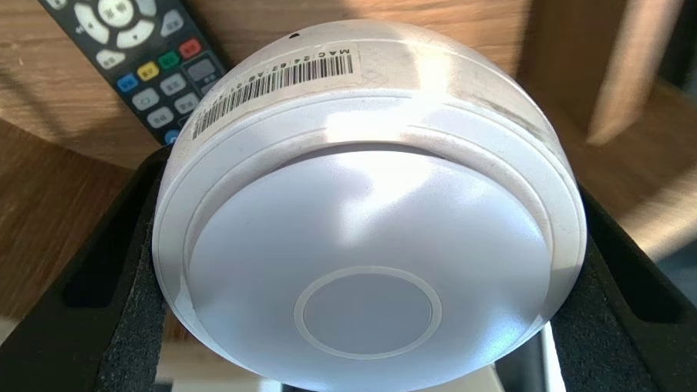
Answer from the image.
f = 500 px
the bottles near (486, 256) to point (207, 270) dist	no bottles in this image
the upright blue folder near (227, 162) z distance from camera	no upright blue folder in this image
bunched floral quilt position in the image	no bunched floral quilt in view
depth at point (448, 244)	0.08 m
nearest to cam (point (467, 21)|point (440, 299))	point (440, 299)
